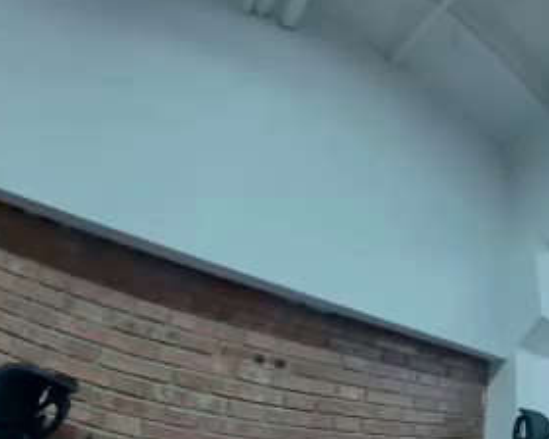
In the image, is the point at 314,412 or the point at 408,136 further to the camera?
the point at 408,136

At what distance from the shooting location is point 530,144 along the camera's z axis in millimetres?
1582

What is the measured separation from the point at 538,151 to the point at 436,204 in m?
0.997

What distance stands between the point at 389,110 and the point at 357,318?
111.9 cm

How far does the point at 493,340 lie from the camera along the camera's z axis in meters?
0.998

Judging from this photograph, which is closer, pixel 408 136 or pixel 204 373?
pixel 204 373

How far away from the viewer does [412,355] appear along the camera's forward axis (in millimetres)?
1027

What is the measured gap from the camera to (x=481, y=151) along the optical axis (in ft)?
5.502

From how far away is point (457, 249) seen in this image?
1208 millimetres

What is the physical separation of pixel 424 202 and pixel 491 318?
651mm

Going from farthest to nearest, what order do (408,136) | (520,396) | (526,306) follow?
1. (408,136)
2. (526,306)
3. (520,396)

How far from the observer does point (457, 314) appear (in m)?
1.028

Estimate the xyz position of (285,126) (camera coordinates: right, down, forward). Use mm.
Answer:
(29, -368, 1274)

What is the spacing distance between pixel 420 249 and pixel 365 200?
30.9cm

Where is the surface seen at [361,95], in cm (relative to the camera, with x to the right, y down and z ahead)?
(38.9, -64.8, 152.4)

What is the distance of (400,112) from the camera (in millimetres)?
1564

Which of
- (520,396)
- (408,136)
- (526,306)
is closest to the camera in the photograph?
(520,396)

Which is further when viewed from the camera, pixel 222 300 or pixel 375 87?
pixel 375 87

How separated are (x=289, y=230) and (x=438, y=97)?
1.494 metres

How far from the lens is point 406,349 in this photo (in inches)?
40.90

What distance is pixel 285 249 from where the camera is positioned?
100.9 centimetres

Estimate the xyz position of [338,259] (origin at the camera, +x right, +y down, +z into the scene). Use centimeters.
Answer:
(21.3, 13.4, 103.3)

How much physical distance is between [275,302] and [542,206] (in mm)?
1551
